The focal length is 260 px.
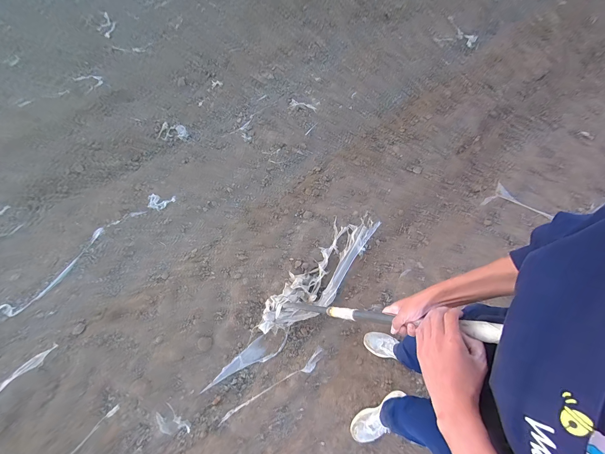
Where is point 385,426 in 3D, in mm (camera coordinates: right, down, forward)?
(319, 770, 1001)

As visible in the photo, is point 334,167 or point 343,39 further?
point 343,39

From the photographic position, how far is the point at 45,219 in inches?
66.92

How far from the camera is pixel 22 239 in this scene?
1639 mm

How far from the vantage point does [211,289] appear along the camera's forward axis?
1385mm

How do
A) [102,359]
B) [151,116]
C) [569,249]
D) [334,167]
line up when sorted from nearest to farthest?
[569,249]
[102,359]
[334,167]
[151,116]

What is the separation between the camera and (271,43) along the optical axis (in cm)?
226.8

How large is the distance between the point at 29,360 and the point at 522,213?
2638mm

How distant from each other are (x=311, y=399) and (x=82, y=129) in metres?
2.54

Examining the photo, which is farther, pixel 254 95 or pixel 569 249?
pixel 254 95

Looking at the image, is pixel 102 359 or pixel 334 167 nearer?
pixel 102 359

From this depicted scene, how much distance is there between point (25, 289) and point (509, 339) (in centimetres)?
218.5

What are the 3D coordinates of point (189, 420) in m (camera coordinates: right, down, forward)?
(-0.502, 0.862, 1.156)

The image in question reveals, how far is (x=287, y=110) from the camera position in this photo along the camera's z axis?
1.98 meters

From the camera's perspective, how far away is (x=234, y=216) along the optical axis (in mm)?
1652

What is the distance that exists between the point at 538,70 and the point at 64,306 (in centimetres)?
302.0

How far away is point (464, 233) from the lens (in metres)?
1.39

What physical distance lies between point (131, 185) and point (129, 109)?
2.776ft

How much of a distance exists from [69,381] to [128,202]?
1.00m

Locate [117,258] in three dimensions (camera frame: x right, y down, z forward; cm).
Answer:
(-111.8, 19.1, 156.4)

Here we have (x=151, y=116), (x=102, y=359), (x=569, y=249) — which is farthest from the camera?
(x=151, y=116)

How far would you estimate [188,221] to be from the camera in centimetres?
167.6

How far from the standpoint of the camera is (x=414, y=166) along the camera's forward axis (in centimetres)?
161.1
